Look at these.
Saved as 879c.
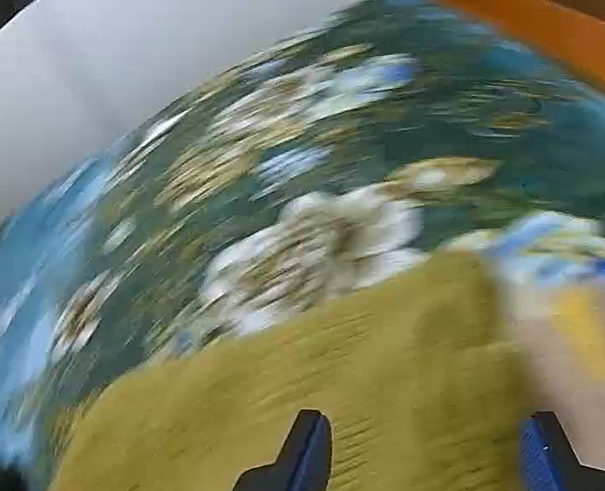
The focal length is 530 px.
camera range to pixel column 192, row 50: 1.693 m
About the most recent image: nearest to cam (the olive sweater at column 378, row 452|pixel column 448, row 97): the olive sweater at column 378, row 452
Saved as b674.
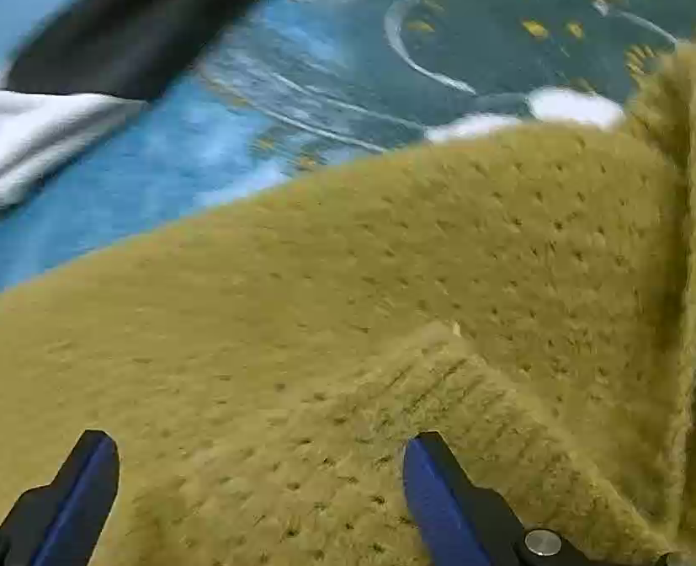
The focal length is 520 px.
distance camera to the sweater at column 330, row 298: 0.163 m
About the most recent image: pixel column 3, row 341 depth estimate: 0.193 m
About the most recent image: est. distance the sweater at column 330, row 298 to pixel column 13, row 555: 0.118 m
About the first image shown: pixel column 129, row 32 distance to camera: 1.624 m
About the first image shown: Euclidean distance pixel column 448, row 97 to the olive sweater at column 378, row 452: 0.591 m
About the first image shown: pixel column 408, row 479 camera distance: 0.171 m
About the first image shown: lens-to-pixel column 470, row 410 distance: 0.175 m
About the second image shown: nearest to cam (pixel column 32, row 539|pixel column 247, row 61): pixel column 32, row 539
